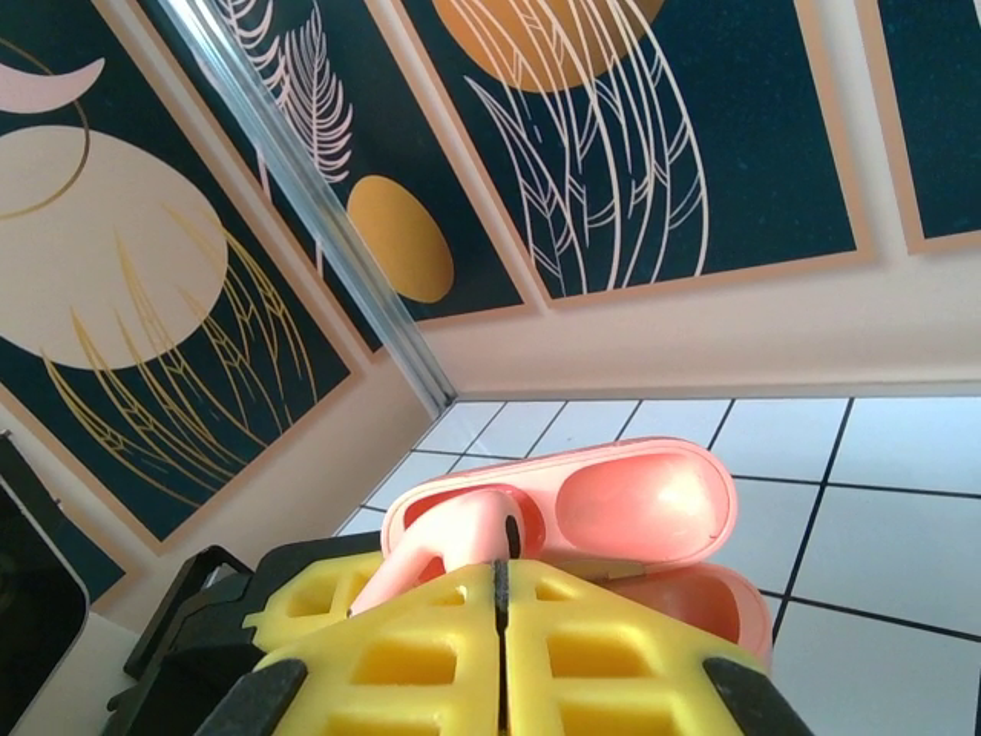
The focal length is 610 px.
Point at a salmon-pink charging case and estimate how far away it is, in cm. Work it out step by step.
Position in the image: (652, 502)
Edge pixels: (382, 541), (734, 493)
Size in pixels = √((734 - 382)² + (541 - 493)²) = 355 px
Real size ≈ 6.0 cm
Distance = focal length · real size / size in pixels = 610 · 6.0 / 355 = 10.3 cm
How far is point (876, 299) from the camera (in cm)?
47.5
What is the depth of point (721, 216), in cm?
50.6
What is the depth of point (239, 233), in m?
0.739
